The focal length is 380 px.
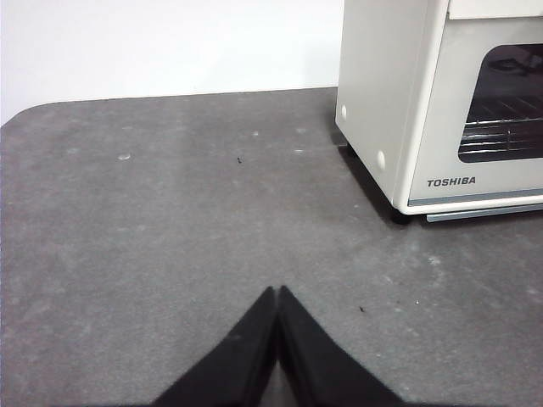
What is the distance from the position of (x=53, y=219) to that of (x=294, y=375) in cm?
36.4

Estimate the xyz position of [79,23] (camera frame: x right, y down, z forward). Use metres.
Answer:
(-0.314, -0.286, 0.612)

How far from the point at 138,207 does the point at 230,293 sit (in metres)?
0.158

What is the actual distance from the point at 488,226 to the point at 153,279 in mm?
293

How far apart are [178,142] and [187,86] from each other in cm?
21.5

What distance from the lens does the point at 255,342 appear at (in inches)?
3.39

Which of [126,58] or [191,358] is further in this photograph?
[126,58]

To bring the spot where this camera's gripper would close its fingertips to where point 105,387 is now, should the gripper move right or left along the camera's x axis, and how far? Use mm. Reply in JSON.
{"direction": "left", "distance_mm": 101}

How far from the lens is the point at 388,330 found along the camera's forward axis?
257 millimetres

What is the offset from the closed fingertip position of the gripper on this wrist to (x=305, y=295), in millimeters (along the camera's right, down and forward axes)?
(19, 38, 161)

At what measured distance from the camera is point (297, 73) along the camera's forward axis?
706 mm

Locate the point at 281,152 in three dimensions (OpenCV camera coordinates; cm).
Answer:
(0.4, -6.6, 49.2)

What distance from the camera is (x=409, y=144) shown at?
0.290 m

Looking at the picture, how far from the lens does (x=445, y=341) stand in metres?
0.249

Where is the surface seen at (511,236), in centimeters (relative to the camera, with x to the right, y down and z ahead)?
(20.3, 2.9, 33.8)

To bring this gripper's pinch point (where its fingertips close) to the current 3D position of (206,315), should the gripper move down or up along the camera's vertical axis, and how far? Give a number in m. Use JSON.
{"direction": "down", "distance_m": 0.048}

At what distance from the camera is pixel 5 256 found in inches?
12.83

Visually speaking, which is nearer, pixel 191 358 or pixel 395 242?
pixel 191 358

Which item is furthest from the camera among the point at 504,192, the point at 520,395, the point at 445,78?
the point at 504,192

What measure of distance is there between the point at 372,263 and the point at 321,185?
131 millimetres

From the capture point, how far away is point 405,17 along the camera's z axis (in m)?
0.274

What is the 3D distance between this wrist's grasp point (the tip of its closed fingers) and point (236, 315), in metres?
0.156

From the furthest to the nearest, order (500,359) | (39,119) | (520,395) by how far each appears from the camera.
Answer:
1. (39,119)
2. (500,359)
3. (520,395)

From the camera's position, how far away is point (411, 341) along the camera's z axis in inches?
9.84

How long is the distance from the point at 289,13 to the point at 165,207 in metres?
0.437

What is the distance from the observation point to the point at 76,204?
39.3 centimetres

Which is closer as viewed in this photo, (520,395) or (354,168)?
(520,395)
